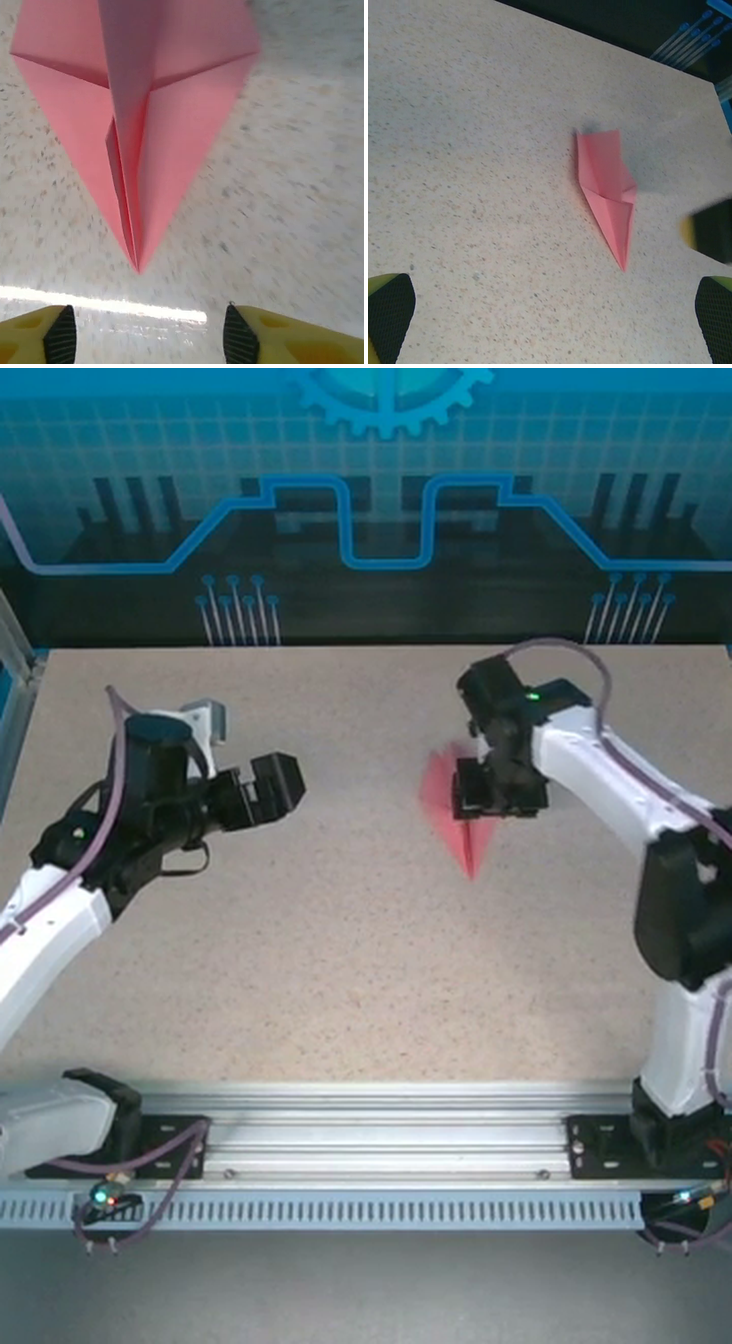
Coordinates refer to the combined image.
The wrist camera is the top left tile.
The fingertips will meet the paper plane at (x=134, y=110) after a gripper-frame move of 0.7 cm to the left, 3.3 cm up and 10.1 cm forward.
